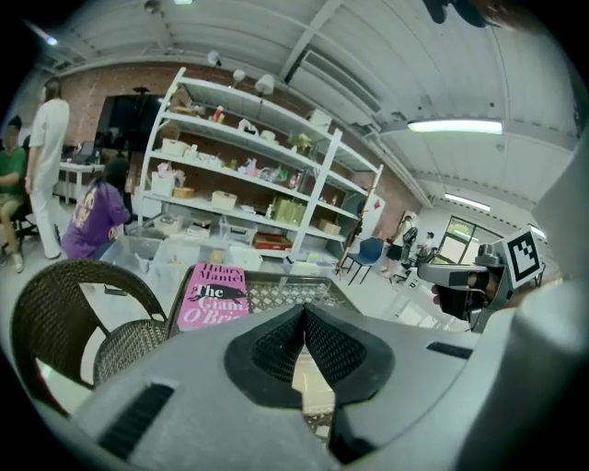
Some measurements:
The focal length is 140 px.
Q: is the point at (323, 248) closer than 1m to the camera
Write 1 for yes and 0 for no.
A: 0
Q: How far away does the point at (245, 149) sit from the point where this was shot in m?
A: Approximately 1.71m.
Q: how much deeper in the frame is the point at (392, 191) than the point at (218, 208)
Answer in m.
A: Estimated 1.84m.
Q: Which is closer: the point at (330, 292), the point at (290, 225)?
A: The point at (330, 292) is closest.
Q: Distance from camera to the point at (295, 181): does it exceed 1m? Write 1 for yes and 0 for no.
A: 1
